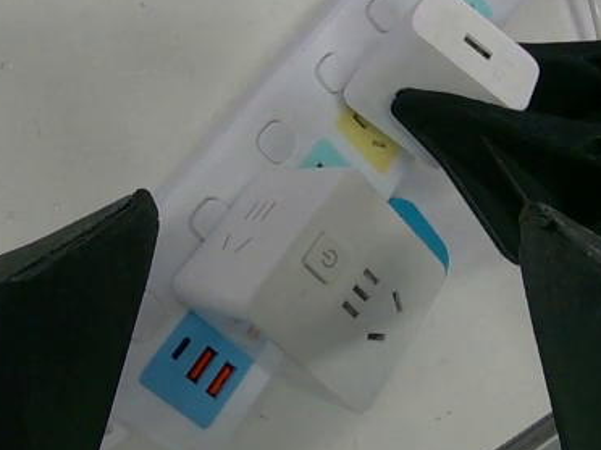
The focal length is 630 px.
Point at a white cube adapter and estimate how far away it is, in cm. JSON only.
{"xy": [311, 262], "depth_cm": 19.3}
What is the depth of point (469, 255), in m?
0.355
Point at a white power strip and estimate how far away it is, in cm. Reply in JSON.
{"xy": [293, 121], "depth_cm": 26.4}
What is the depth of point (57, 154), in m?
0.238
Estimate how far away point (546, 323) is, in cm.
12.8
